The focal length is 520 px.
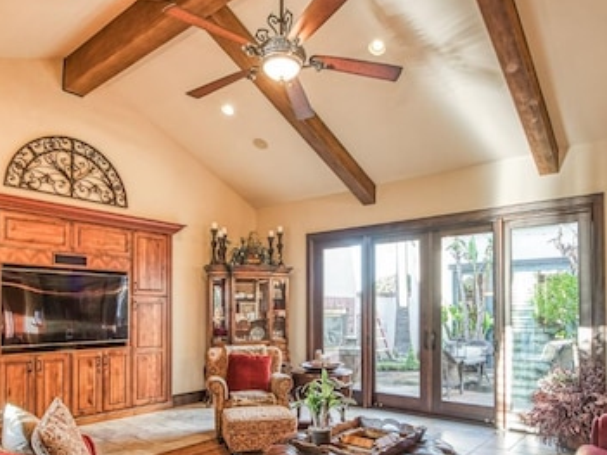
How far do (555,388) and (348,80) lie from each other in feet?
11.5

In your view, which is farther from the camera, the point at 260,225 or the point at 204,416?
the point at 260,225

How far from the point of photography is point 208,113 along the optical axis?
634 centimetres

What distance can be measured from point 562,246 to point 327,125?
9.25 feet

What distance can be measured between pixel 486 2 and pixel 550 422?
3520 millimetres

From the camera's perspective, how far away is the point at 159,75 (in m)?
5.87

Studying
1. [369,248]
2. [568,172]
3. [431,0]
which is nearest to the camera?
[431,0]

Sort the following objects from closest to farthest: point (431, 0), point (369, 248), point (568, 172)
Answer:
point (431, 0) → point (568, 172) → point (369, 248)

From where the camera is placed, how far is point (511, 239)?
5.85 meters

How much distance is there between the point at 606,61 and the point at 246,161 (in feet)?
13.8

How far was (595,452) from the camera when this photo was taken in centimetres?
311

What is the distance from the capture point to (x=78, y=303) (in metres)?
5.69

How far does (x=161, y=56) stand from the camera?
555cm

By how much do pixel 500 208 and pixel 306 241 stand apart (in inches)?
108

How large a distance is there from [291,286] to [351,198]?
1573mm

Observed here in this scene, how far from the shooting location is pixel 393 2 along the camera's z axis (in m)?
4.37

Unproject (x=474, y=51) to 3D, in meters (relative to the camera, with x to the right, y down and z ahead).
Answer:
(1.43, -1.47, 4.63)

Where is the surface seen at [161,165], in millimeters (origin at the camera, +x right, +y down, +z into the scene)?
(-1888, -804, 6851)

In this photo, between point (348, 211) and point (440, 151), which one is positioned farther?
point (348, 211)

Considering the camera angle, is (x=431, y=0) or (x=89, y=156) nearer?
(x=431, y=0)

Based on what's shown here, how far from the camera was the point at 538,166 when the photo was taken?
5.54m

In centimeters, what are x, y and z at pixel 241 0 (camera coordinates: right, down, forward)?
(-56, -195, 468)

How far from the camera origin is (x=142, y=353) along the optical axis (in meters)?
6.23
